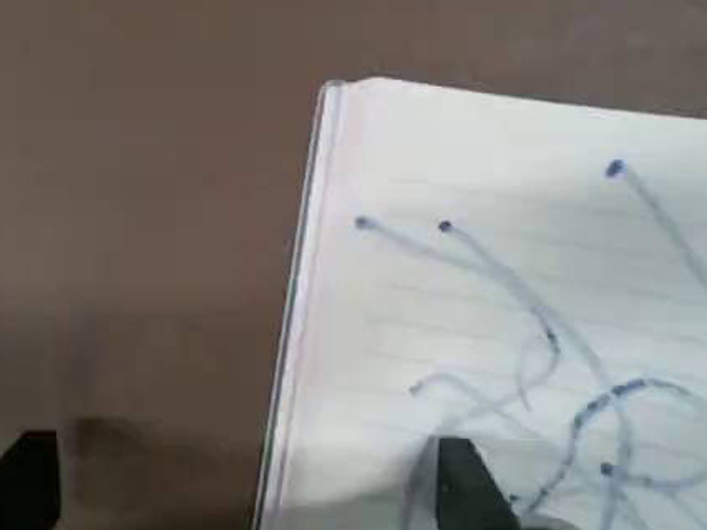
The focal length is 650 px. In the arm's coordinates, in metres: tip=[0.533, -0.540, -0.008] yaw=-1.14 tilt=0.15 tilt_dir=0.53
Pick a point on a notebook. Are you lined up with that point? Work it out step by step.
Notebook: at (571, 288)
Spot straight below the gripper: (251, 444)
Error right in the picture ≈ 0.073 m
Error up in the picture ≈ 0.038 m
Picture right, in the arm's axes = (cos(yaw), sin(yaw)) = (cos(-1.14), sin(-1.14)) = (0.418, -0.909)
Picture up, in the arm's axes = (-sin(yaw), cos(yaw)) = (0.909, 0.418)
Move = error right * picture right + error up * picture up = 0.073 * (0.418, -0.909) + 0.038 * (0.909, 0.418) = (0.065, -0.050) m
Target = tip + move = (0.533, -0.540) + (0.065, -0.050) = (0.598, -0.590) m
Distance to move = sqrt(0.065^2 + (-0.050)^2) = 0.082 m
Lined up (within 0.02 m)? 0.082 >= 0.02, so no
